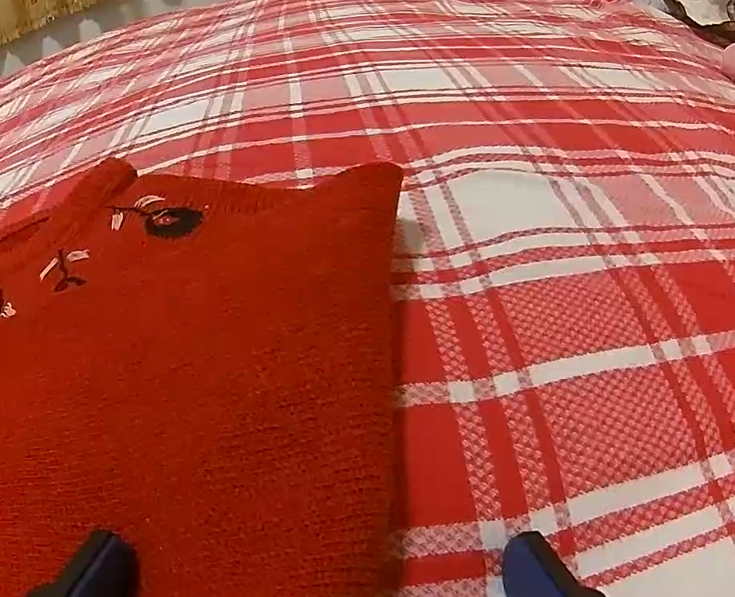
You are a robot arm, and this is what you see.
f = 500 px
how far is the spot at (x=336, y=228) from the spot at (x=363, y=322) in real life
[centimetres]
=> 3.8cm
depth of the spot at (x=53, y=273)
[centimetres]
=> 18.2cm
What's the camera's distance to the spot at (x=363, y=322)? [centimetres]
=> 13.4cm
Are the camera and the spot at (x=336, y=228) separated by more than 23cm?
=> no
